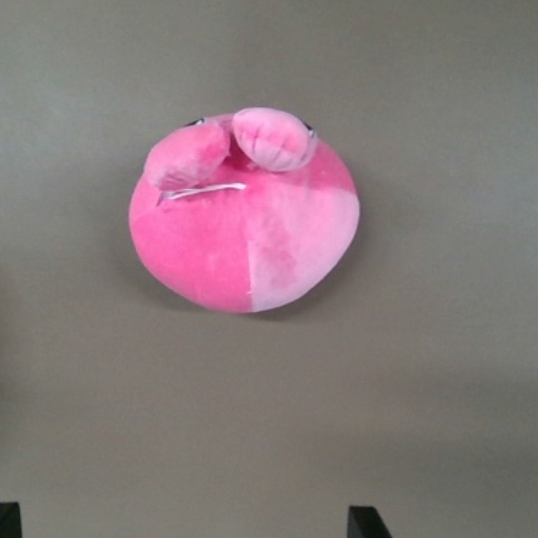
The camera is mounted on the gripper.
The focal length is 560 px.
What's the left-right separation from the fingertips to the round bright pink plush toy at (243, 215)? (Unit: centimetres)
right: 2.5 centimetres

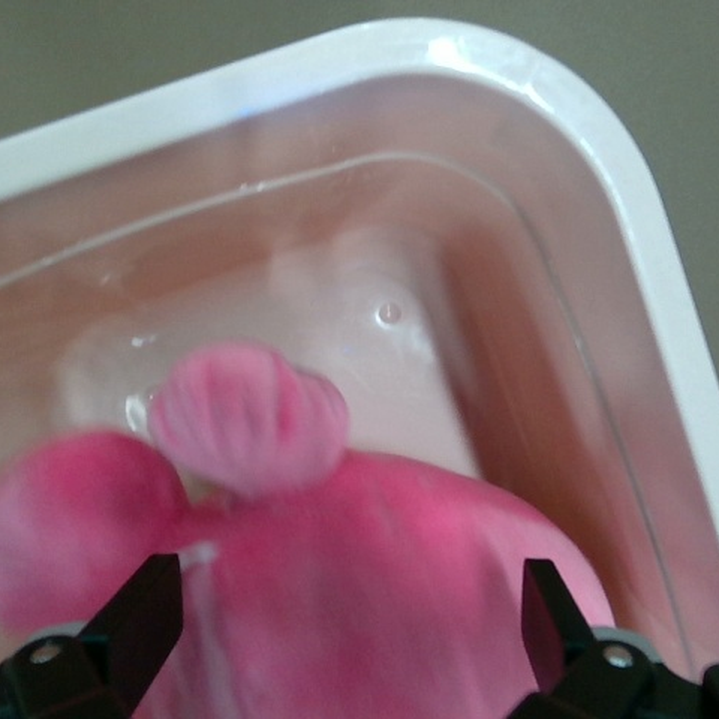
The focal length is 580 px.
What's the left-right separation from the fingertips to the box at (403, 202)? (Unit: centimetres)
right: 1.5 centimetres

